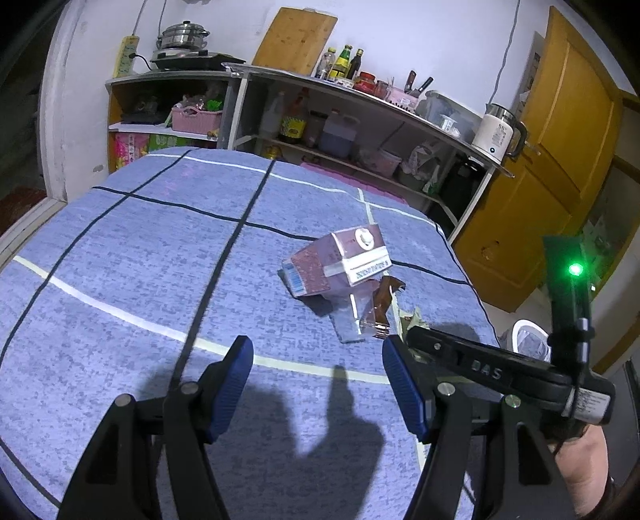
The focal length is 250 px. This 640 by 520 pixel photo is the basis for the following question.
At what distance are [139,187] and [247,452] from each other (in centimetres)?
32.6

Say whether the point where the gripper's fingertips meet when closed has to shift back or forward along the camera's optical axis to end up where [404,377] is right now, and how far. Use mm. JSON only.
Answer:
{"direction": "back", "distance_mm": 48}

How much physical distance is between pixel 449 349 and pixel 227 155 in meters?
0.444

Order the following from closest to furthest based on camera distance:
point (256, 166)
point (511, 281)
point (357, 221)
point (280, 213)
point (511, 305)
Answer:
point (280, 213) → point (357, 221) → point (256, 166) → point (511, 281) → point (511, 305)

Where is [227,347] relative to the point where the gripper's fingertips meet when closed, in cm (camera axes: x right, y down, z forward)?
(-5.9, 1.4, 2.2)

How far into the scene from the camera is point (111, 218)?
0.194 metres

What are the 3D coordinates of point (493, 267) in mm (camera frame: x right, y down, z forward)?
(999, -42, 1137)

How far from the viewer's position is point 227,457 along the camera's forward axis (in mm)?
101

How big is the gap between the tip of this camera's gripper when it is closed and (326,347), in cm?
5.2

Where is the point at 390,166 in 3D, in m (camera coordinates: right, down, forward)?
(0.350, -0.517, 1.056)

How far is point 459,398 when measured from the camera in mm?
64

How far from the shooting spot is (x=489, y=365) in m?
0.100

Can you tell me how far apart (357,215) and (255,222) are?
158 mm

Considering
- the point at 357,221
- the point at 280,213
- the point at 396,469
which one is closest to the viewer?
the point at 396,469

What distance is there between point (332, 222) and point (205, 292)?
18.9 centimetres

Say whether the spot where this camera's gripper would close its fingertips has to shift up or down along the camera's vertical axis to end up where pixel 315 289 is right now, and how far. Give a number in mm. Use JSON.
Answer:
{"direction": "up", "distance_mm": 24}

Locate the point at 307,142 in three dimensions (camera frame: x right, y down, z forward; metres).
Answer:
(-0.043, -0.639, 1.067)

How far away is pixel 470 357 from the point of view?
0.112 metres

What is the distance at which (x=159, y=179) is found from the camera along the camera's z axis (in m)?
0.279

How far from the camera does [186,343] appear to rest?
143 millimetres

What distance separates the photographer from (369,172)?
1055 millimetres

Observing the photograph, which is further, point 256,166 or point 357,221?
point 256,166

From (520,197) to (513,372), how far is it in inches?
50.18

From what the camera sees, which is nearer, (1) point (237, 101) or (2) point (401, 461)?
(2) point (401, 461)

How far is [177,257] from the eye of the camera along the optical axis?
193mm

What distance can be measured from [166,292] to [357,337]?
6.10 inches

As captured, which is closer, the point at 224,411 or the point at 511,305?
the point at 224,411
